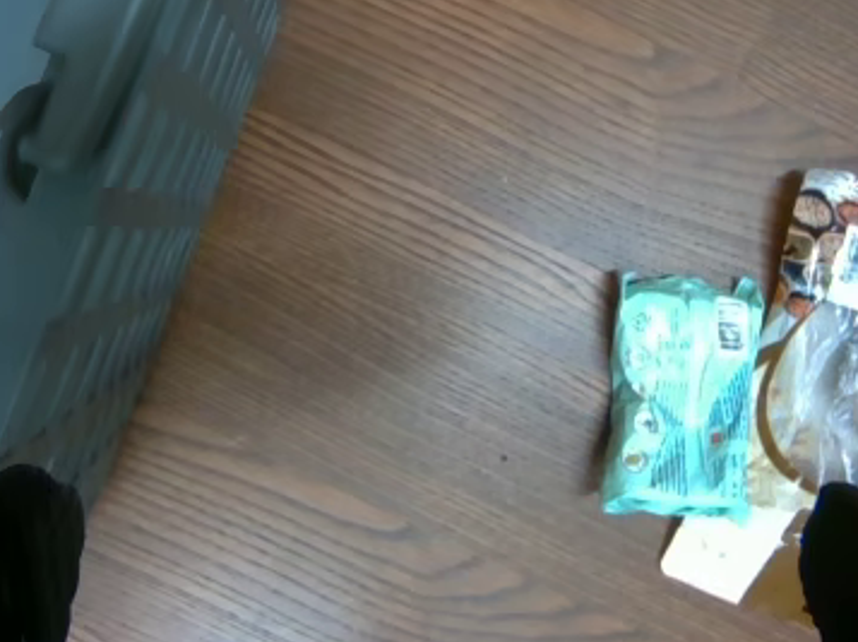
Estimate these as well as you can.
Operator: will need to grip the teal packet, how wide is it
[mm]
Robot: Something like 69 mm.
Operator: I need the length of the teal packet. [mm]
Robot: 115 mm.
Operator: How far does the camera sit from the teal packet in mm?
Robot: Roughly 390 mm.
